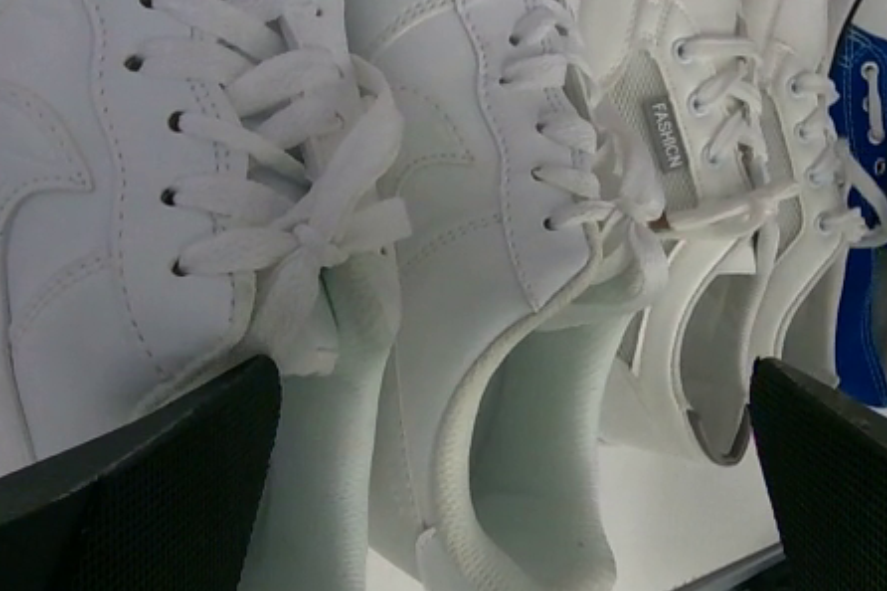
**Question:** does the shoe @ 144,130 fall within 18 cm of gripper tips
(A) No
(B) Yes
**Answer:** (B) Yes

